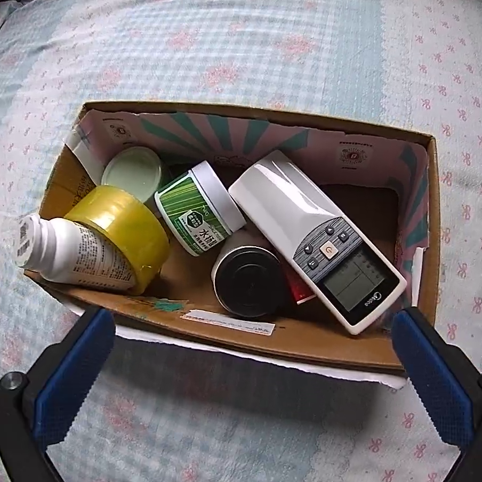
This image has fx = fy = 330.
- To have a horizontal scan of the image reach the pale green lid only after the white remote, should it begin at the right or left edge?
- right
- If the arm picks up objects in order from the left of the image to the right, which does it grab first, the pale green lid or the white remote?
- the pale green lid
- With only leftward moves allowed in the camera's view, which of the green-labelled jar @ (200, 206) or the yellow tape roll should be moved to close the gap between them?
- the green-labelled jar
